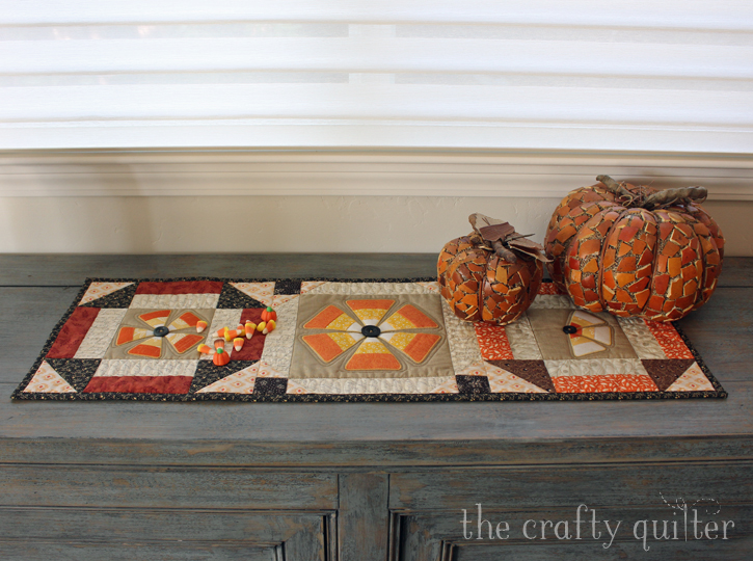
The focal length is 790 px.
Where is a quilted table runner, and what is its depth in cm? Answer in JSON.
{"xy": [350, 346], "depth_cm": 101.4}
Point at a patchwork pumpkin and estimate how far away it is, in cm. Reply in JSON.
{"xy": [636, 250], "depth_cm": 97.3}
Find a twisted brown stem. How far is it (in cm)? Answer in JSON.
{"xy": [657, 196], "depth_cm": 101.3}
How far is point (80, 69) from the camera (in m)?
1.057
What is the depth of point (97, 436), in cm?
89.2
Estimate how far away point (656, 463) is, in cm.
93.2
